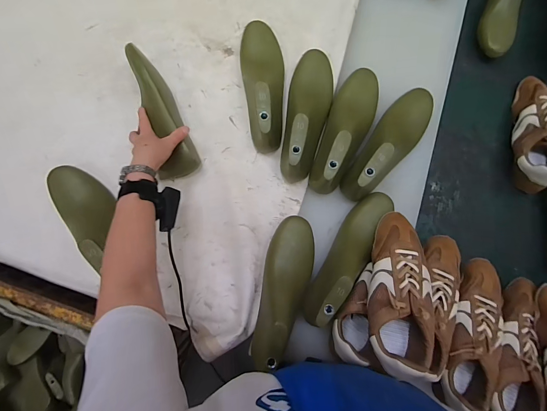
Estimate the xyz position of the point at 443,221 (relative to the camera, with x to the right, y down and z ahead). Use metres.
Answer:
(0.370, 0.036, 0.628)

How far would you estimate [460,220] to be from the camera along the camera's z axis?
639mm

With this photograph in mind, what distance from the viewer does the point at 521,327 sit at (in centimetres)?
50.9

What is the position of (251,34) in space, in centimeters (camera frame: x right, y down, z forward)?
(-4.3, -33.7, 57.0)

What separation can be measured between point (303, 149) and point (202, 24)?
15.40 inches

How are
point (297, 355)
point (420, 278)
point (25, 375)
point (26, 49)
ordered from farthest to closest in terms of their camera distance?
point (25, 375) → point (26, 49) → point (297, 355) → point (420, 278)

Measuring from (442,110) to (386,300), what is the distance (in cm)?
43.8

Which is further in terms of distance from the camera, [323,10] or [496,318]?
[323,10]

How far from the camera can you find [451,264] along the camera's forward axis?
1.742 feet

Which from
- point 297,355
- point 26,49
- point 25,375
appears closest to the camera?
point 297,355

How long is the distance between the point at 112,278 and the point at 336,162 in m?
0.371

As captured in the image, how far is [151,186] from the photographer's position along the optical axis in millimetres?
445

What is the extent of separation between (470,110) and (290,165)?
1.486 ft

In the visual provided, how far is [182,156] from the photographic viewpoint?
1.760 ft

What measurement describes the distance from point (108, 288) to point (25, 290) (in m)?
0.360

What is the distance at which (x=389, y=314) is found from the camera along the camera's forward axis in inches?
17.02

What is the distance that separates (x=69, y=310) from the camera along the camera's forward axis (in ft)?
1.806

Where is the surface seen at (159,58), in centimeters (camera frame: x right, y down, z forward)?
(-24.4, -31.4, 61.9)

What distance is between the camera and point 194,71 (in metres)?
0.618

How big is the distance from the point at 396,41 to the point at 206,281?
641 millimetres

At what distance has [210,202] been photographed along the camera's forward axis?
0.570 meters

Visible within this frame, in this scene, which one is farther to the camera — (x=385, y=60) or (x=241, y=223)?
(x=385, y=60)

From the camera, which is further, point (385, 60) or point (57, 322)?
point (385, 60)
